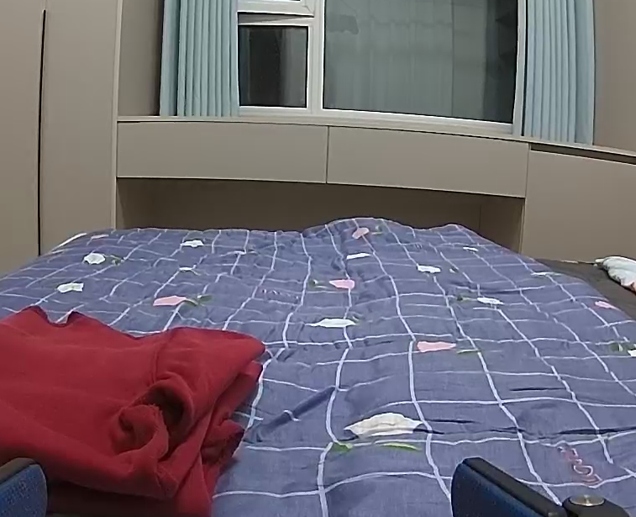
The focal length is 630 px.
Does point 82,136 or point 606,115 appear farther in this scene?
point 606,115

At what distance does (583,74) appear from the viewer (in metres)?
2.42

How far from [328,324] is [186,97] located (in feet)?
6.18

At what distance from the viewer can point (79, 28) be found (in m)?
1.93

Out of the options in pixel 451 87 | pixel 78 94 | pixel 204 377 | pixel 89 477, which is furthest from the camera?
pixel 451 87

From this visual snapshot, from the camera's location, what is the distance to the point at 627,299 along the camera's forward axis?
44.27 inches

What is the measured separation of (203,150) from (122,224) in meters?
0.38

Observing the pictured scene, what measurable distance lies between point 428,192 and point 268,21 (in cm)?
106.6

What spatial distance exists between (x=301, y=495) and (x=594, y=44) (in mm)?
2606

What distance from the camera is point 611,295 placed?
114.8cm

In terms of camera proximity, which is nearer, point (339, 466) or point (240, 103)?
point (339, 466)

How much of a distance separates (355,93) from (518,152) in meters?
0.91

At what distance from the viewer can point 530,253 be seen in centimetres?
208.7

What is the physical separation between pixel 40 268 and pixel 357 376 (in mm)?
669

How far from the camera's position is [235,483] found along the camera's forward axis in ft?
1.14

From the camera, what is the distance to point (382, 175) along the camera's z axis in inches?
80.55

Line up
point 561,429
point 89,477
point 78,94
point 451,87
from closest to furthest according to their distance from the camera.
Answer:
point 89,477
point 561,429
point 78,94
point 451,87

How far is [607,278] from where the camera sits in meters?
1.35

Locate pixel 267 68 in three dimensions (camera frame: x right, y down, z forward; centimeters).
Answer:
(-20.4, -82.1, 262.4)

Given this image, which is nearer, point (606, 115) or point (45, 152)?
point (45, 152)

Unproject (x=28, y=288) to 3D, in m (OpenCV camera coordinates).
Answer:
(-0.410, 0.039, 0.827)

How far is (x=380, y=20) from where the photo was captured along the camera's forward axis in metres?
2.68

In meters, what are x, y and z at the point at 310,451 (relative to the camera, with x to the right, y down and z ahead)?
(-0.004, 0.127, 0.403)
